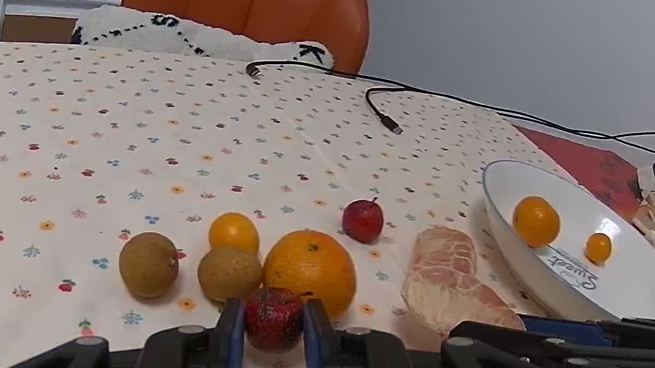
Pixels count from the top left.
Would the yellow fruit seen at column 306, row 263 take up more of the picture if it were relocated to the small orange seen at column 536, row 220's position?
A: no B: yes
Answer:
A: no
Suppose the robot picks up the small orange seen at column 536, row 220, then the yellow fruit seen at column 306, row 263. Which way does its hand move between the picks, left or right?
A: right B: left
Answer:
B: left
